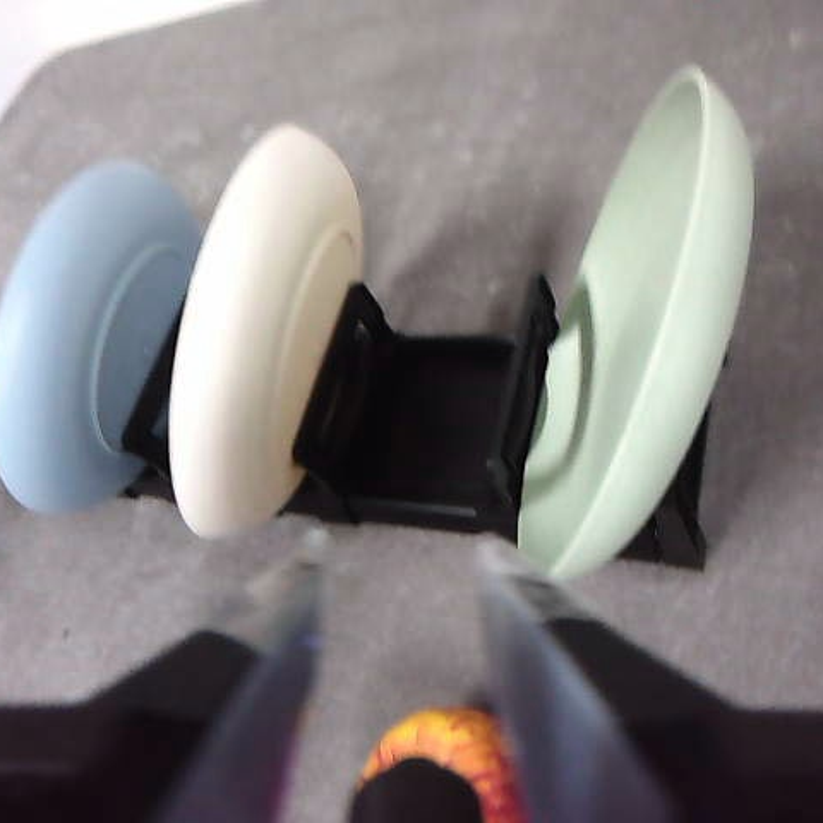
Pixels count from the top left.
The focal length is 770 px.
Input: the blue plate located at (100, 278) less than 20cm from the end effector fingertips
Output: No
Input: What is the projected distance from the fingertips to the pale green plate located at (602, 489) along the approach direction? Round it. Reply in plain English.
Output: About 8cm.
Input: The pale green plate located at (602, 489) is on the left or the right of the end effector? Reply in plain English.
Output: Going by the photo, right.
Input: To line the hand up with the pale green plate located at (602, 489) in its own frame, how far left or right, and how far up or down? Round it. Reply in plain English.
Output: Move the gripper 6cm to the right and 3cm down.
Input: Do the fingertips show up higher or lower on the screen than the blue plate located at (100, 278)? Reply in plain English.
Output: In the picture, the fingertips appear lower than the blue plate located at (100, 278).
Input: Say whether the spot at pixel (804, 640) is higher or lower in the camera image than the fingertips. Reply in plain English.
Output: The spot at pixel (804, 640) is lower in the camera image.
